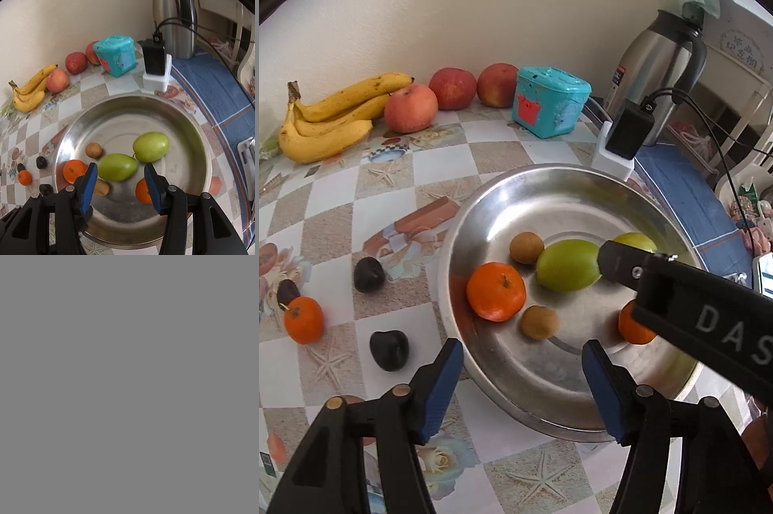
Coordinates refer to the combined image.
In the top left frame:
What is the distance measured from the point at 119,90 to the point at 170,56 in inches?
6.19

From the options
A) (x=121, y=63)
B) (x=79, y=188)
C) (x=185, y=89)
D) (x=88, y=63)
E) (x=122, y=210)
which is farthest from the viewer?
(x=88, y=63)

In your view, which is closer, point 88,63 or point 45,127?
point 45,127

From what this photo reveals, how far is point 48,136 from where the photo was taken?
23.3cm

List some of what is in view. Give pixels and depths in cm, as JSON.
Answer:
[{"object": "green fruit", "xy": [117, 169], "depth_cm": 14.6}, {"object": "steel bowl", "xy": [195, 129], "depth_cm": 14.9}]

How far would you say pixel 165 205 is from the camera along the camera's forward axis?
0.209 feet

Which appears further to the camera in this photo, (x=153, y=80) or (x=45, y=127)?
(x=45, y=127)

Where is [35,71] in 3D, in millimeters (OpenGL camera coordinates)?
(-350, 228, -330)

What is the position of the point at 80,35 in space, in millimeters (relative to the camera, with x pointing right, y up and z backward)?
(-153, 319, -301)

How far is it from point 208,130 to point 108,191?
193 millimetres

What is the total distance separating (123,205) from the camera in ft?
0.483

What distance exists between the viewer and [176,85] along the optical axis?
9.23 inches

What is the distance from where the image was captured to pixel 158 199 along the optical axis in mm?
69

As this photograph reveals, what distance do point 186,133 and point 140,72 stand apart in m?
0.188

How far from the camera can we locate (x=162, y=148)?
0.482 ft

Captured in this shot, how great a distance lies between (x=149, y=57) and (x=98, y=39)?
278 millimetres

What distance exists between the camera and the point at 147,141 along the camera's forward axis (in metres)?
0.149

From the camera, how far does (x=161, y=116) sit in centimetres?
19.2
